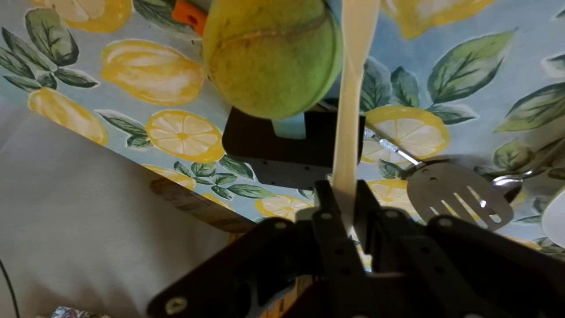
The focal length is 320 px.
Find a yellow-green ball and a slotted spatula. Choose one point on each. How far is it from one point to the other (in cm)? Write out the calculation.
Yellow-green ball: at (273, 57), depth ≈ 13.1 cm
Slotted spatula: at (459, 194), depth ≈ 27.8 cm
Difference across the image ≈ 17.0 cm
Depth difference = 27.8 - 13.1 = 14.7 cm
Straight-line distance = √(difference across the image² + depth difference²) = √(17.0² + 14.7²) = 22.5 cm
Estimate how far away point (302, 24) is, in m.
0.13
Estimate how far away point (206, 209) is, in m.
1.21
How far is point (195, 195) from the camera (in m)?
1.13
